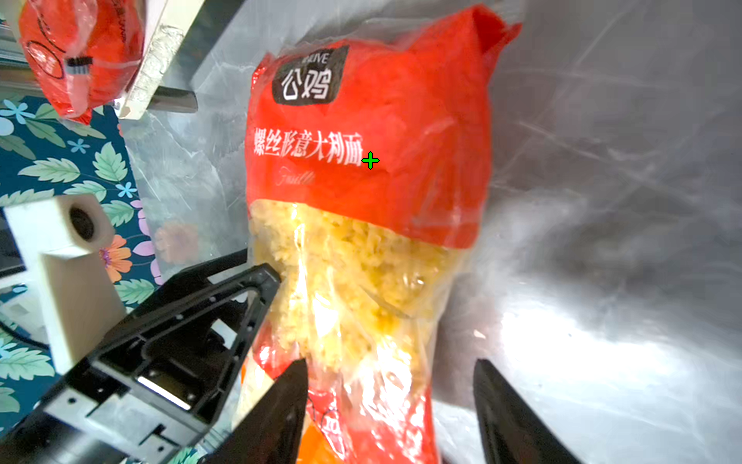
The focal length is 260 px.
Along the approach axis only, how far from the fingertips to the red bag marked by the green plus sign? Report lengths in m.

0.043 m.

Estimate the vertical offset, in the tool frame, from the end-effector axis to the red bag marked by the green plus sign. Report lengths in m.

Up by 0.062 m.

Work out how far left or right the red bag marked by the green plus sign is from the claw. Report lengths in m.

Left by 0.006 m.

